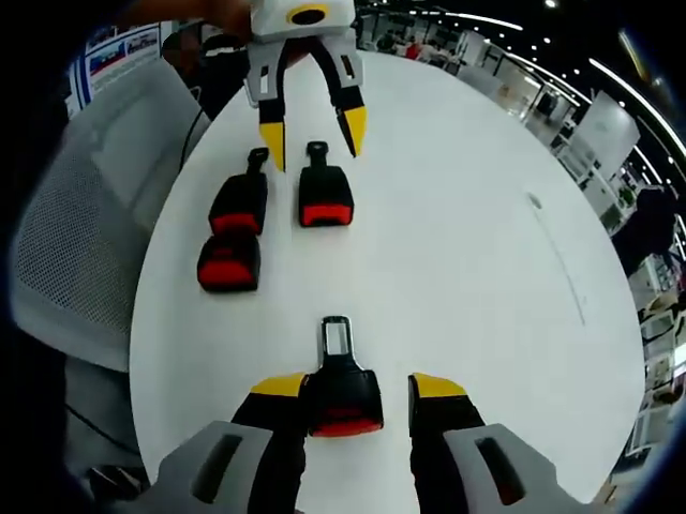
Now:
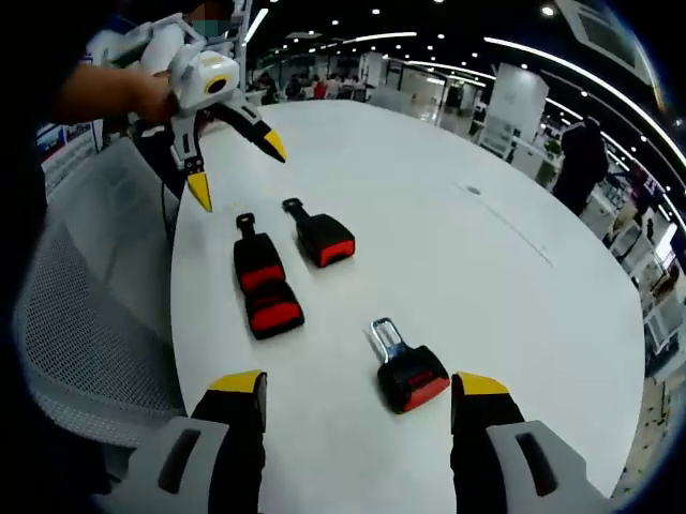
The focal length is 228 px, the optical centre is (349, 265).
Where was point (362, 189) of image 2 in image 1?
[405, 153]
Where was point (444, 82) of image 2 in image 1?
[540, 87]
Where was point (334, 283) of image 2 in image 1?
[314, 252]
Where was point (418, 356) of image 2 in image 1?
[355, 384]
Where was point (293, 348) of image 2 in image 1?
[236, 310]
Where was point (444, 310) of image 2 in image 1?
[430, 334]
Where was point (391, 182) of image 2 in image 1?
[443, 157]
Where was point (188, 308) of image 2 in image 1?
[166, 235]
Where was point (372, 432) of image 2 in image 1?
hidden
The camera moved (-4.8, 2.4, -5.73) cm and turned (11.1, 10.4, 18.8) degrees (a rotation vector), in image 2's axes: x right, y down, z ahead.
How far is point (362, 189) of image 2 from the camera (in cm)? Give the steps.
Same point in image 1: (405, 153)
Lens distortion: too large to triangulate
Depth ~ 41.0 cm
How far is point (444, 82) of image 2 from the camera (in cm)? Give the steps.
Same point in image 1: (540, 87)
Lens distortion: too large to triangulate
Depth ~ 358.8 cm
